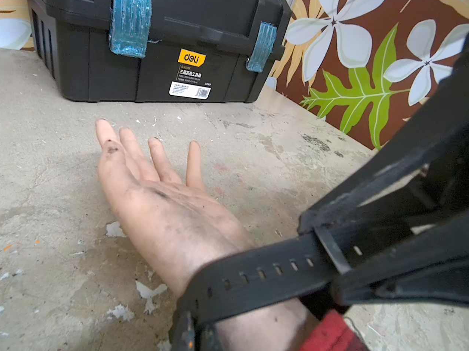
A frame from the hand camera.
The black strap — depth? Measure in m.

around 0.093m

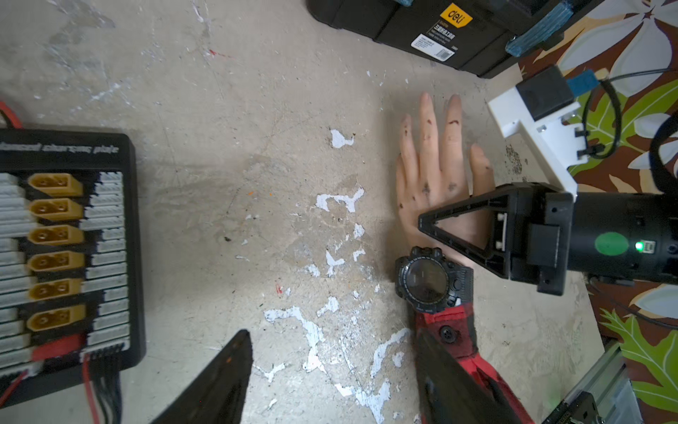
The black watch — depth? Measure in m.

around 0.217m

